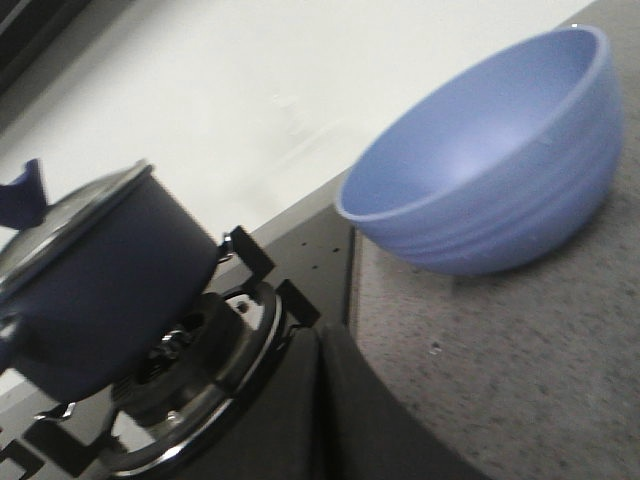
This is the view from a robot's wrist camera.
left or right of the gripper, the pot at [103, 267]?
left
Follow the gripper's pointing line: does it get within 40 millimeters of the light-blue bowl at [503, 159]?
no
What distance along the pointing axis separates the jaws from the light-blue bowl at [503, 159]? A rough figure will do.
80 millimeters
How far is the pot at [103, 267] in front of your fingers, counting only the gripper's forward direction? A rough figure will do.
168 millimeters
